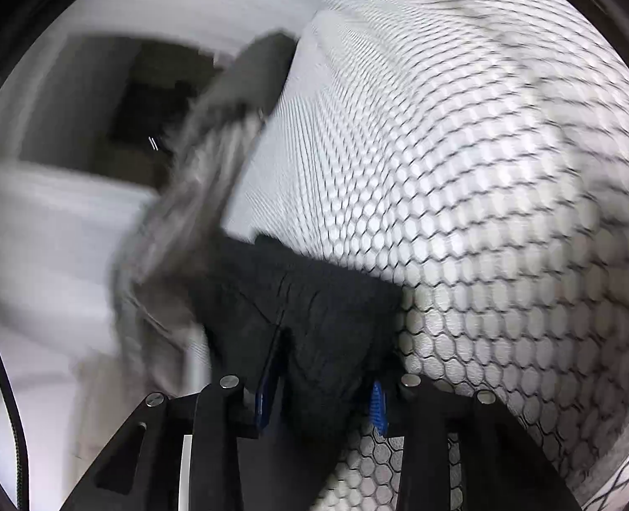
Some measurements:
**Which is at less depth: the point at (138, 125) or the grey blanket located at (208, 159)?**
The grey blanket located at (208, 159)

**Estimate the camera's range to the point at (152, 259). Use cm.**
55.0 centimeters

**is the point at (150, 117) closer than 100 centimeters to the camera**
No

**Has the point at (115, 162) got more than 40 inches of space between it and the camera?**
Yes

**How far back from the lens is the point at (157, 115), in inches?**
96.2 inches

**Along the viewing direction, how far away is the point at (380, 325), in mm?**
92 millimeters

